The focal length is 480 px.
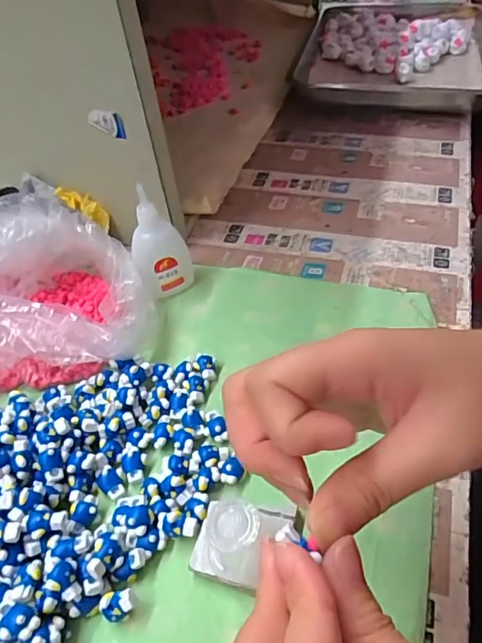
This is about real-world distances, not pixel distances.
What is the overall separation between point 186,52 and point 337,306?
21.28 inches

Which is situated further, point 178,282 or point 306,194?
point 306,194

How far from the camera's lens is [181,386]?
13.30 inches

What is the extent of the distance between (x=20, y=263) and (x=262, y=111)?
1.130 feet

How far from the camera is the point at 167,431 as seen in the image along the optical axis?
31.4 centimetres

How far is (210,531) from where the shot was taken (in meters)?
0.234

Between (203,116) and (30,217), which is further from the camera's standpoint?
(203,116)

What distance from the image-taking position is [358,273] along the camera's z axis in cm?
40.3

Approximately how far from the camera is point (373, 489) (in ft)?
0.531

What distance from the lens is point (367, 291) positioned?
38.9 centimetres

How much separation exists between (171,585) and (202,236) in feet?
0.996

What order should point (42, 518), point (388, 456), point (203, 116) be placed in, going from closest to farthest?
1. point (388, 456)
2. point (42, 518)
3. point (203, 116)

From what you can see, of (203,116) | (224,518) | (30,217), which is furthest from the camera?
(203,116)

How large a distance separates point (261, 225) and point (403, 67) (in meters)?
0.317

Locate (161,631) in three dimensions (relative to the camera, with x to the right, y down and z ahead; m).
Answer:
(-0.040, 0.159, 0.247)

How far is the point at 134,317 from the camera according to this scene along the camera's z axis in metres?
0.345

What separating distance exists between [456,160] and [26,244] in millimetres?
413

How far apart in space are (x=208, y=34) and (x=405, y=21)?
0.286 m

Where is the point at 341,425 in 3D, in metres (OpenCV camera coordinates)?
(0.033, 0.035, 0.158)

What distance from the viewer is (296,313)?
38.0 centimetres

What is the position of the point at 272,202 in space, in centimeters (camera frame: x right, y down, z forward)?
(3.2, -11.9, 48.8)

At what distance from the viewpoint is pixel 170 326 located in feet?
1.284
